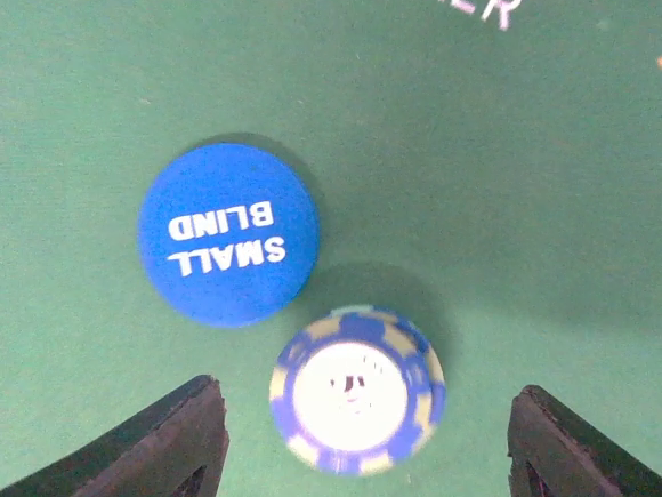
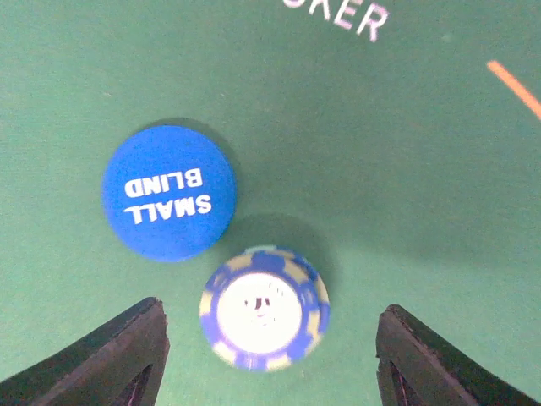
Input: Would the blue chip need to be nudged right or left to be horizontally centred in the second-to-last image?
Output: right
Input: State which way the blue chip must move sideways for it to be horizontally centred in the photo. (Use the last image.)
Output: right
